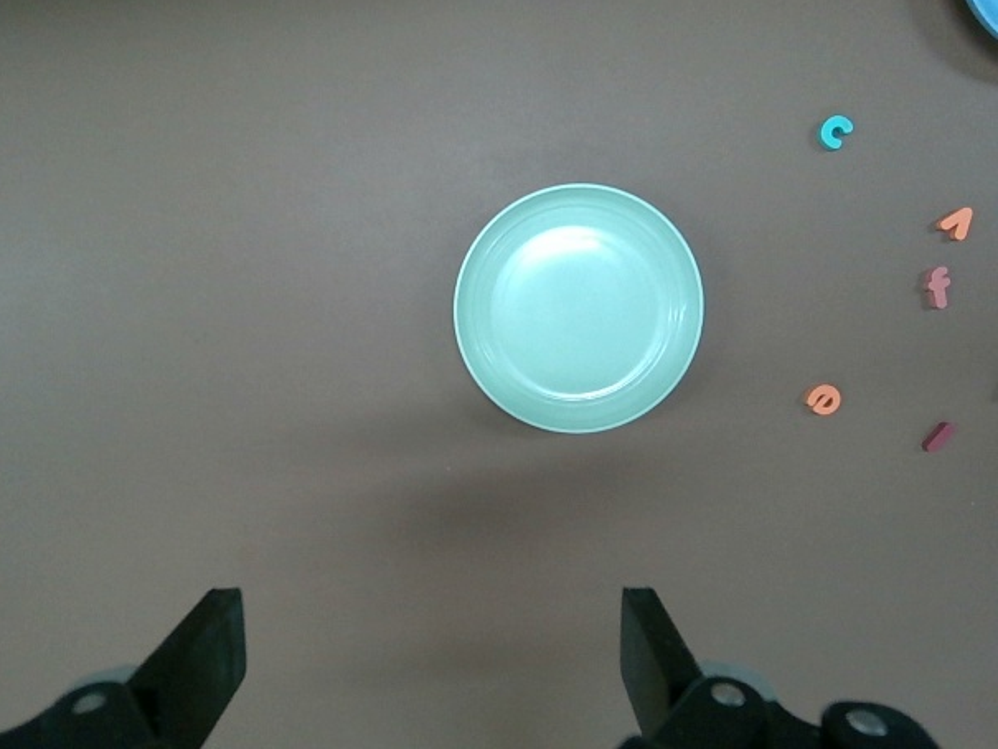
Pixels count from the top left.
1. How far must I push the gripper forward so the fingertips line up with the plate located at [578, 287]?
36.8 centimetres
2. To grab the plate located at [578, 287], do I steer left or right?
right
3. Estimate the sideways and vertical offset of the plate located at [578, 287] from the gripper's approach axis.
9.4 centimetres to the right and 9.0 centimetres up
